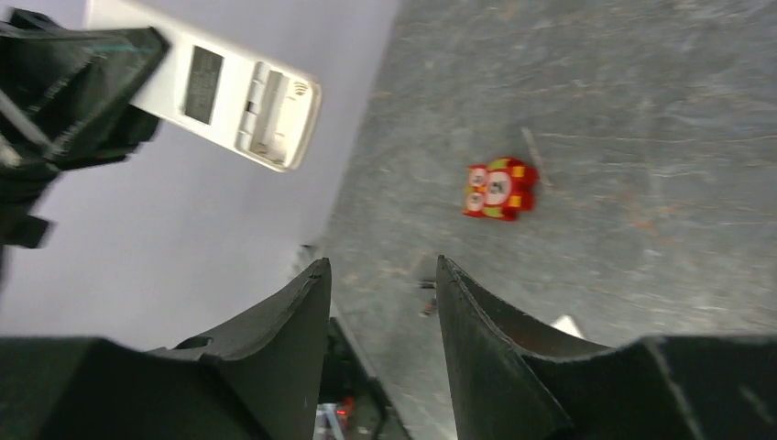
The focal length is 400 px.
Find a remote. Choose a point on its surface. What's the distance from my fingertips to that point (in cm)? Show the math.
Where the fingertips would meet: at (382, 266), depth ≈ 14.9 cm
Remote: at (220, 96), depth ≈ 20.7 cm
Forward = object depth - fingertip depth = 20.7 - 14.9 = 5.8 cm
Right of the fingertips ≈ -8.6 cm
Down from the fingertips ≈ -8.2 cm
Total distance = sqrt(forward^2 + right^2 + down^2) = sqrt(5.8^2 + (-8.6)^2 + (-8.2)^2) = 13.2 cm
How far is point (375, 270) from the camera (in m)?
0.538
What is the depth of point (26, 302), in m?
0.625
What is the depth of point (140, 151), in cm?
60.9
